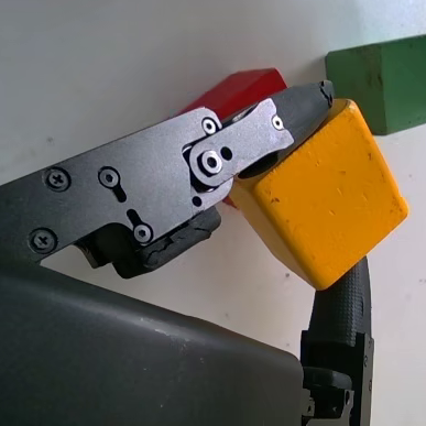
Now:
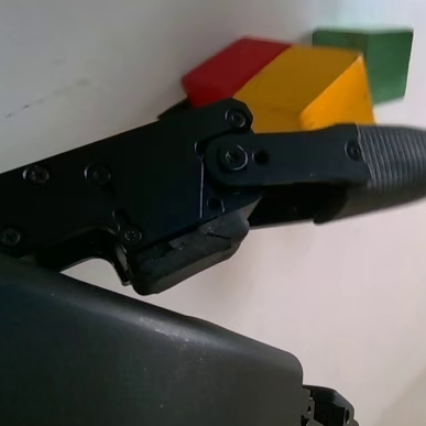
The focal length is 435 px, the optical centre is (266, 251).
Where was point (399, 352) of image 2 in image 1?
out of view
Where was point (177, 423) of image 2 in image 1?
on the gripper
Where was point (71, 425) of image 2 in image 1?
on the gripper
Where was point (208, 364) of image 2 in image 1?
on the gripper
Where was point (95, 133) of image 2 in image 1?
hidden
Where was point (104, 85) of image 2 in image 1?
[75, 139]
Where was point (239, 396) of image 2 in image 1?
on the gripper
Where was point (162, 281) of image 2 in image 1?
on the gripper
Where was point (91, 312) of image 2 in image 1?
on the gripper
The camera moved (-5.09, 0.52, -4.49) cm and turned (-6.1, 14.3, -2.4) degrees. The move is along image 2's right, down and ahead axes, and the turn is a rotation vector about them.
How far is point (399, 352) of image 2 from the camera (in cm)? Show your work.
Match in image 1: out of view, so can't triangulate
Estimated depth ≈ 58.0 cm
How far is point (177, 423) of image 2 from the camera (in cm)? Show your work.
Match in image 1: it moves with the camera, so can't triangulate
Estimated depth ≈ 6.9 cm
